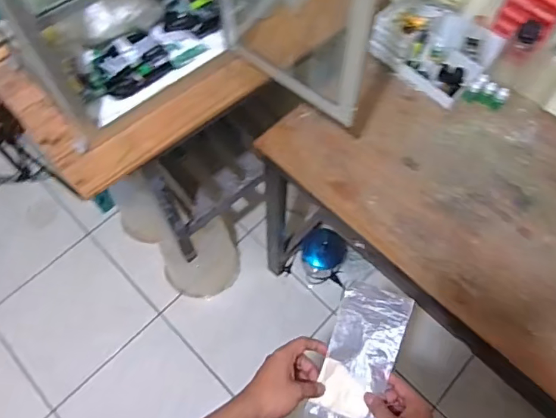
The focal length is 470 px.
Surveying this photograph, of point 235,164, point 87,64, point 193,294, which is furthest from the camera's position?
point 193,294

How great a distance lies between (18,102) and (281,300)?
3.267ft

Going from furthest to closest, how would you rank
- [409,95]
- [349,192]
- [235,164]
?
[235,164] → [409,95] → [349,192]

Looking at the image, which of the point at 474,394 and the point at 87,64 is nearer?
the point at 87,64

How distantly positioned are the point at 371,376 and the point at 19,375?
1220 millimetres

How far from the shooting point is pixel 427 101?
98.7 cm

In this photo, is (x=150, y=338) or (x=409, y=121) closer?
(x=409, y=121)

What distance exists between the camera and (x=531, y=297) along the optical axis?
82.5cm

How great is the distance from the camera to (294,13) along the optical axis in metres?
1.010

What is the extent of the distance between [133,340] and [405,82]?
3.643 ft

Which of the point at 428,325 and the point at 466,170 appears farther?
the point at 428,325

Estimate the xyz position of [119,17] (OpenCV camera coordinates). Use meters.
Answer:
(-0.277, -0.334, 0.808)

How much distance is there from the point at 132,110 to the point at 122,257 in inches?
32.28

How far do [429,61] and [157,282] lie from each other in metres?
1.048

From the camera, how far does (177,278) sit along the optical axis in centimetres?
153.8

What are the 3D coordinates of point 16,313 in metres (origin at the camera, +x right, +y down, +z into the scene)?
(-0.833, 0.331, 1.521)

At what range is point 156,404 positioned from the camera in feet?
4.747

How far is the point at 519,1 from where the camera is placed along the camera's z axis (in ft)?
2.786

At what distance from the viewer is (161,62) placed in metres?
0.840

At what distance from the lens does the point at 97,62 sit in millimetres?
780

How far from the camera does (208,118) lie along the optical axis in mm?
878

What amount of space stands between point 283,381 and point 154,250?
1010mm

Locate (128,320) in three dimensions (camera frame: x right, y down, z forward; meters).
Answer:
(-0.472, 0.349, 1.504)
